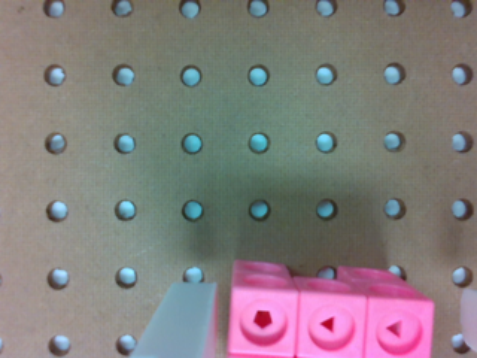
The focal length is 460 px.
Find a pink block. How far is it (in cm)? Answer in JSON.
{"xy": [331, 306], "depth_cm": 13.4}
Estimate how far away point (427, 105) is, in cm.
17.2
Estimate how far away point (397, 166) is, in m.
0.17
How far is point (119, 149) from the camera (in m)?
0.17
